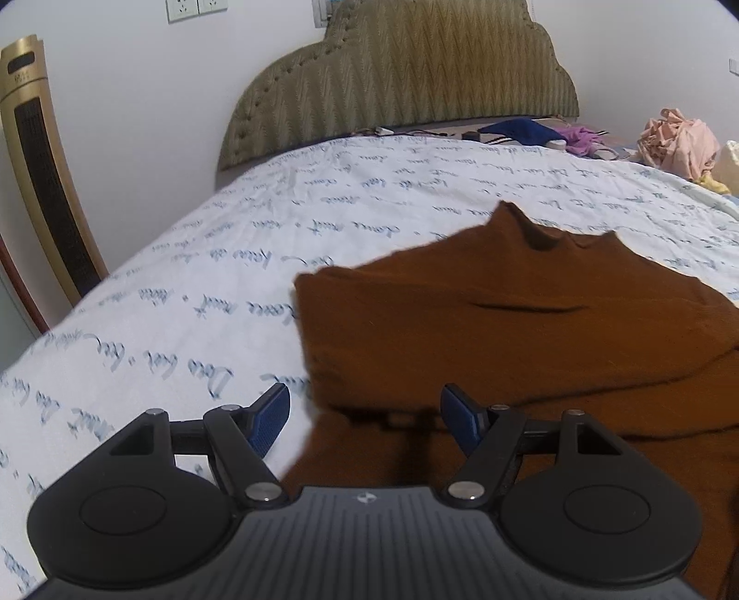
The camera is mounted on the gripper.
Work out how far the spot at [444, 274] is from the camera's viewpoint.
27.5 centimetres
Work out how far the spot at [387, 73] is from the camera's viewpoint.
96.5 centimetres
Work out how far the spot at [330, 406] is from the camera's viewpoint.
17.6 centimetres
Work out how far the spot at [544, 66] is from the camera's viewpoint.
133.2 centimetres
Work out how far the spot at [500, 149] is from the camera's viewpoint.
55.6 centimetres
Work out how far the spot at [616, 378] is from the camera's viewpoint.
17.2 centimetres
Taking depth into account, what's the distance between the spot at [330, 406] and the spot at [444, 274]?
15.1 centimetres
